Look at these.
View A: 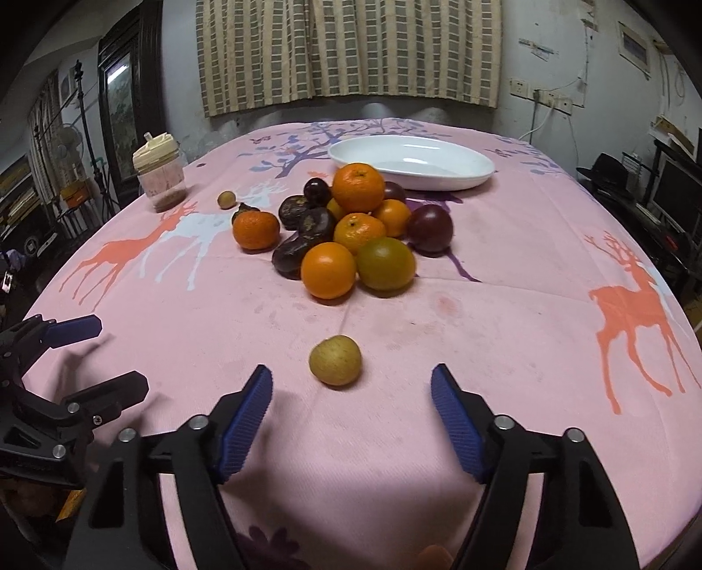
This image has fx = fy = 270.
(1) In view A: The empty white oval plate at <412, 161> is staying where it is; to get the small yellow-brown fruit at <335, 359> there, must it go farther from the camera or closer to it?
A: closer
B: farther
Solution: B: farther
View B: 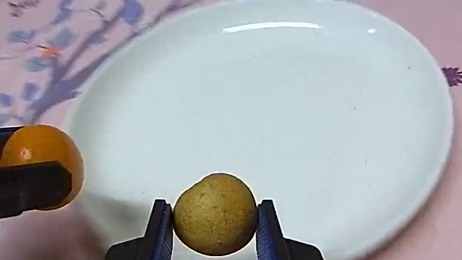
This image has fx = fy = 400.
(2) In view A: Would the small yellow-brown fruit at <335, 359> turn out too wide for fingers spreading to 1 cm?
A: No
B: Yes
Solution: B: Yes
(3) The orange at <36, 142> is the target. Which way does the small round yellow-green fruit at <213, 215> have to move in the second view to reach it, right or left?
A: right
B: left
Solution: B: left
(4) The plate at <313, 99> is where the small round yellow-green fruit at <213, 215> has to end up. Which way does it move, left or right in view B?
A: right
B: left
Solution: A: right
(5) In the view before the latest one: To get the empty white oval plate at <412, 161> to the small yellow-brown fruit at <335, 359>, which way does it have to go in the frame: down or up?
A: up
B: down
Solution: B: down
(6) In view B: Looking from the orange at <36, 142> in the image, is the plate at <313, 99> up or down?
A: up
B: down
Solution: A: up
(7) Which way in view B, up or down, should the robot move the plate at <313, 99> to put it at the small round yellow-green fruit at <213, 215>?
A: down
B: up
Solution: A: down
